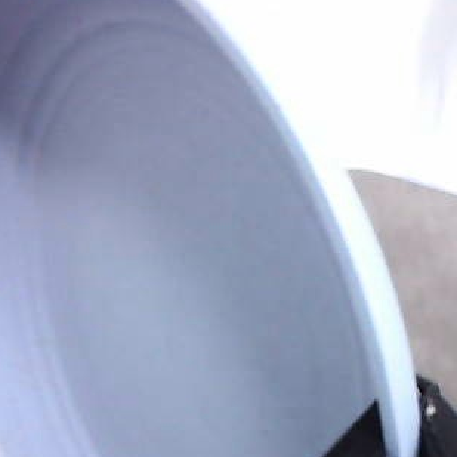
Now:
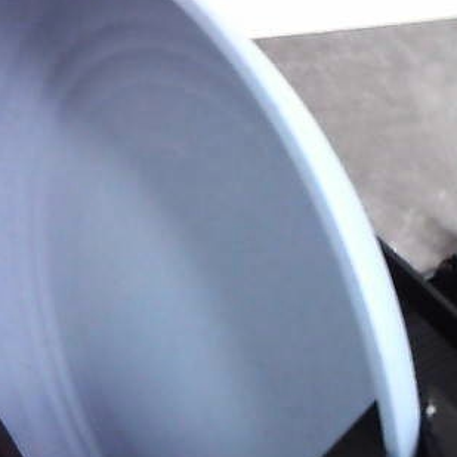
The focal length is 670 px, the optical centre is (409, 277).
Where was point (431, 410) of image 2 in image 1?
on the gripper
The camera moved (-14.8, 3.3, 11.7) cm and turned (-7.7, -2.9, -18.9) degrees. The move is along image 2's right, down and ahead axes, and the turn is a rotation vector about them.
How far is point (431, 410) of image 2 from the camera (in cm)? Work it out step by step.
In image 1: it moves with the camera, so can't triangulate
Estimated depth ≈ 11.9 cm
